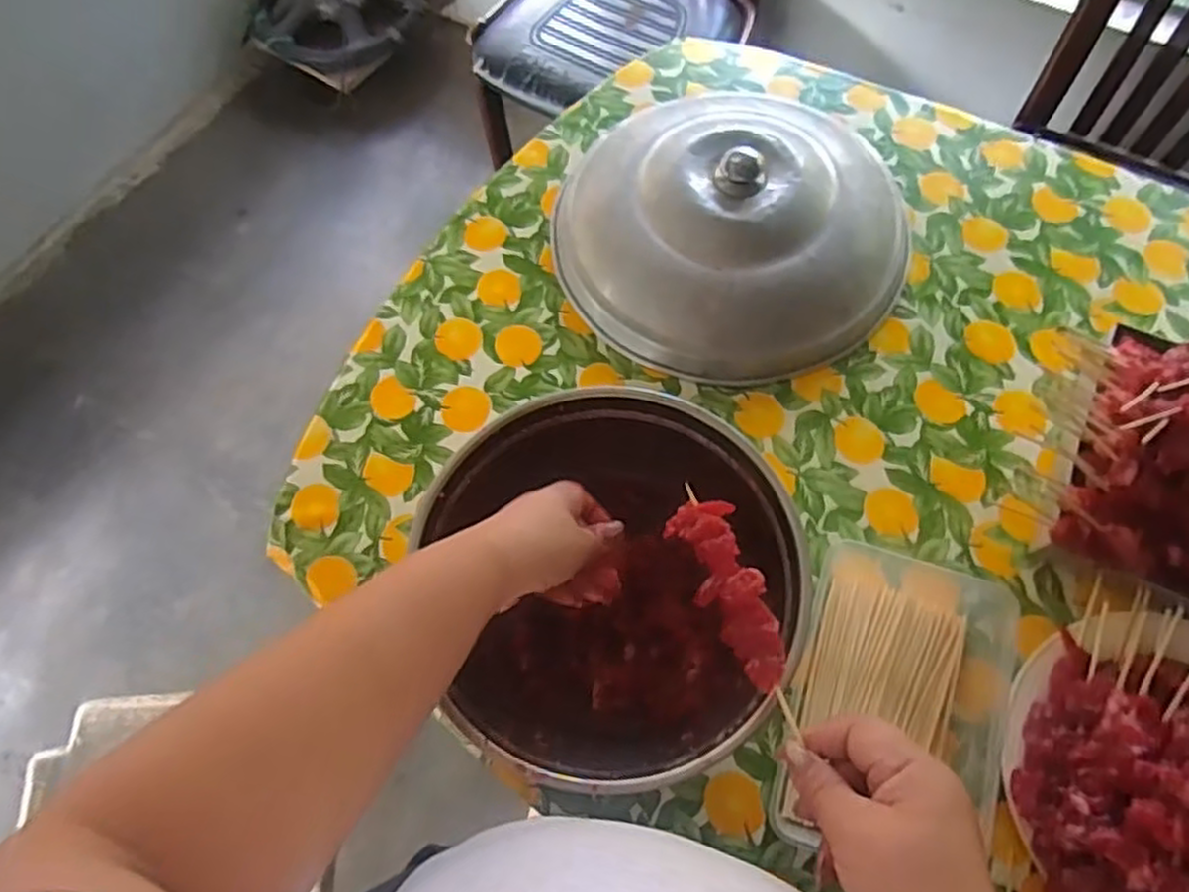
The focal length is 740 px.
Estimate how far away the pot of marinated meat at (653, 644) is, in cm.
56.3
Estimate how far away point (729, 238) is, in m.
0.69
